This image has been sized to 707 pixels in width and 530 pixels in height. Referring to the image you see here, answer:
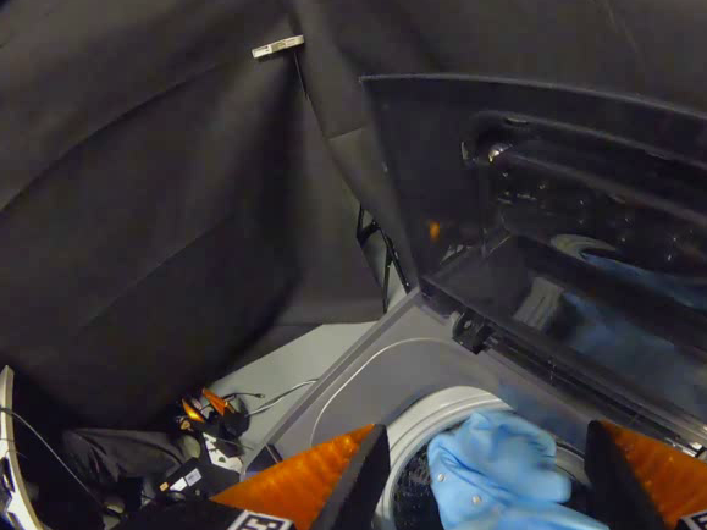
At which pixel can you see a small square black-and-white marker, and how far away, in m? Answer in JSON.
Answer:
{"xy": [255, 528], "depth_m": 0.074}

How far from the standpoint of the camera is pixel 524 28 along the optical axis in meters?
0.38

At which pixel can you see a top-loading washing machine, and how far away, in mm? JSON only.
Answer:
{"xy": [382, 368], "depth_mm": 338}

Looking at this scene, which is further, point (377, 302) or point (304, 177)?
point (377, 302)

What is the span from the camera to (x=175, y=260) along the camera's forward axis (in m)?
0.93

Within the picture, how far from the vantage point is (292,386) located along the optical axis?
1.20m

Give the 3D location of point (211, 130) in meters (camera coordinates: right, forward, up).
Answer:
(-0.326, 0.781, 0.318)

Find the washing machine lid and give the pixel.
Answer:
(673, 271)

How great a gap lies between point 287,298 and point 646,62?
109.2cm

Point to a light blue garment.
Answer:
[509, 525]

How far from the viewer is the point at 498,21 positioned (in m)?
0.40

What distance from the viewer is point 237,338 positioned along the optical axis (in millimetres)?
1181

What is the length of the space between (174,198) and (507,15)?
75.7cm

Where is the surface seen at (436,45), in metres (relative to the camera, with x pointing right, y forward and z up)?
(0.095, 0.515, 0.381)

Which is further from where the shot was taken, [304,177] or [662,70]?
[304,177]

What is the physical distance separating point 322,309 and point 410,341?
94.7 centimetres

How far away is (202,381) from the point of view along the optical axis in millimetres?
1199

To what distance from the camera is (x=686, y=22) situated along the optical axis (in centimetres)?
21.3

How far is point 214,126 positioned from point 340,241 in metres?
0.49

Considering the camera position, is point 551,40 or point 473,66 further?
point 473,66

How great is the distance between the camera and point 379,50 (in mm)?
618

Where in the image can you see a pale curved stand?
[23,514]
